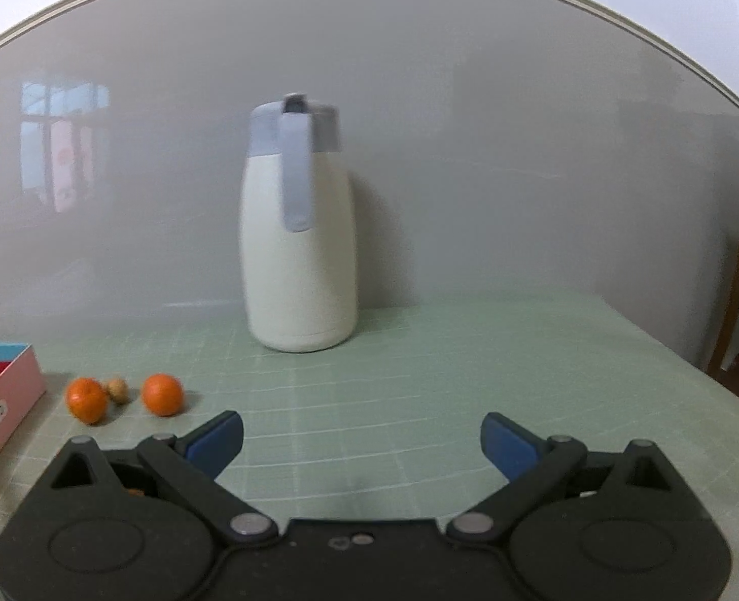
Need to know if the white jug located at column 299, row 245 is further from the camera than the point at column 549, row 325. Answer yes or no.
no
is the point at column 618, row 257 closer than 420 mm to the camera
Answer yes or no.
no
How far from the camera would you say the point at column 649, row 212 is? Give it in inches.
22.2 in
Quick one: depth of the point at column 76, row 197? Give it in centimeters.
40.9 cm
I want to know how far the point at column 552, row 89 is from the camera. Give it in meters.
0.467 m
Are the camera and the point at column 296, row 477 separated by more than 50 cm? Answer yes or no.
no
